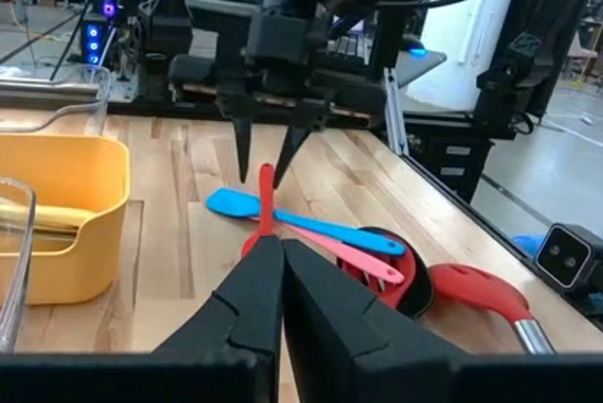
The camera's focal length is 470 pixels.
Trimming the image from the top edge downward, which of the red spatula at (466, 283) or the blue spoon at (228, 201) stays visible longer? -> The red spatula
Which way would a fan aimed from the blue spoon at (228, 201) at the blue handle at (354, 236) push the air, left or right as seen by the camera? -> Right
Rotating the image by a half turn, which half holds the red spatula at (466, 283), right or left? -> Left
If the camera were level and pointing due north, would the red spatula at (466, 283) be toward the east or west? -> East
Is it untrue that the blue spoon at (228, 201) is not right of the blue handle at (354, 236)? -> No
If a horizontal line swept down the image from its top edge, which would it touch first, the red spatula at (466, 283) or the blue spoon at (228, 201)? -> The blue spoon
